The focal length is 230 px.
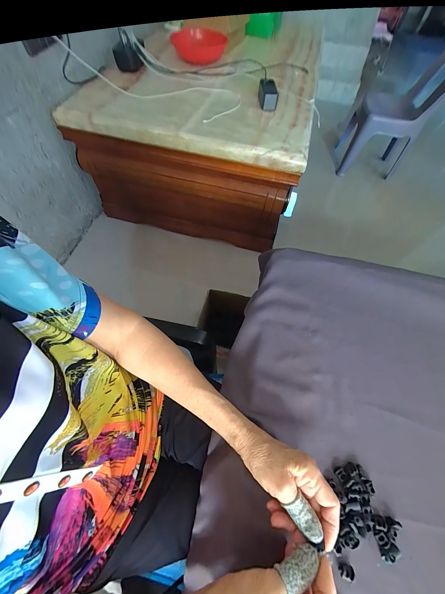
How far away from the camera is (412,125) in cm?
132.0

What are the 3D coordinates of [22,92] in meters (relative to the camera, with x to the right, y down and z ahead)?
(-0.654, -0.668, 0.746)

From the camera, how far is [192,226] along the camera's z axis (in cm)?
117.1

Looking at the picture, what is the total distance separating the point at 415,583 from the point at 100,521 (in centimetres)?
36.2

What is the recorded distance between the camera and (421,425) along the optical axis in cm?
33.8

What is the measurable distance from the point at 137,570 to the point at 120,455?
18.3 cm

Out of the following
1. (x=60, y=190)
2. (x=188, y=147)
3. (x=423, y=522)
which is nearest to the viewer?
(x=423, y=522)

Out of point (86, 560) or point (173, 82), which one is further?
point (173, 82)

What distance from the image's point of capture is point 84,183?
1101mm

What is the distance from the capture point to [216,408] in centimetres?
28.4

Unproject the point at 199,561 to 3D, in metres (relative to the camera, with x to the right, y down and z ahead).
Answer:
(-0.028, 0.325, 0.280)

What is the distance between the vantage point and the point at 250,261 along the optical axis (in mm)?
1184

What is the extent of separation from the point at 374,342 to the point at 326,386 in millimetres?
123

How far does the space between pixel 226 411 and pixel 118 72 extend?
1.43m

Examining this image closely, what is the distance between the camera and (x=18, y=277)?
0.596 feet

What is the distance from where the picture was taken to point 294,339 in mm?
384

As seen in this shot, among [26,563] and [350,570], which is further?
[350,570]

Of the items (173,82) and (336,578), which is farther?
(173,82)

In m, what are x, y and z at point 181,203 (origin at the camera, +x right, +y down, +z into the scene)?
(-0.194, -0.436, 1.068)

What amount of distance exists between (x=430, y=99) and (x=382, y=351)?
1811 mm

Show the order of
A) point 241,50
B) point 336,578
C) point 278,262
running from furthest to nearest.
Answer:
point 241,50 > point 278,262 > point 336,578

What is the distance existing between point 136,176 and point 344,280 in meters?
0.97

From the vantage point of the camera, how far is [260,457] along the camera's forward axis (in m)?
0.26
